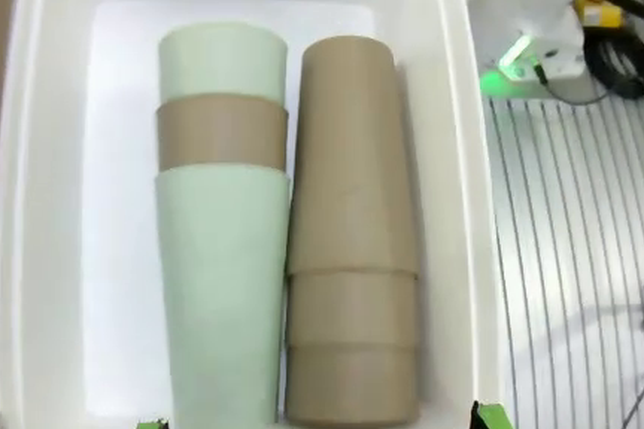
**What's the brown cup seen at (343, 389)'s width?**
Approximately 4.2 centimeters

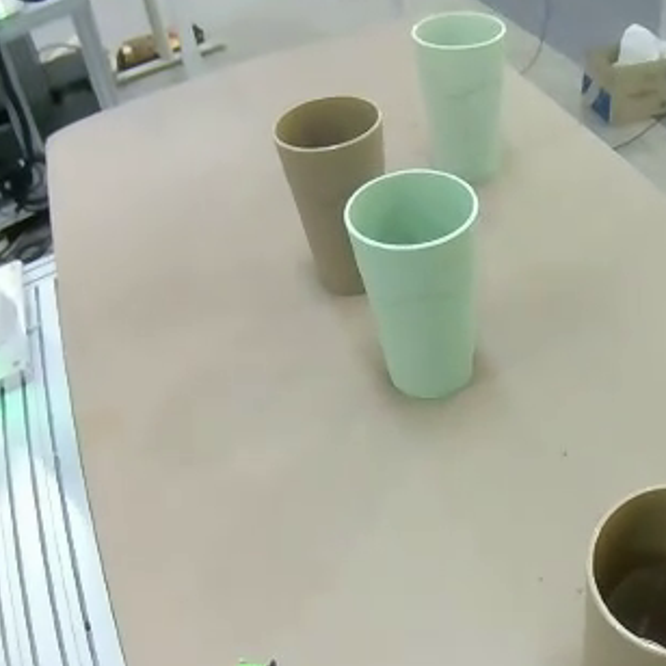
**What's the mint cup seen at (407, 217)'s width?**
Approximately 7.5 centimeters

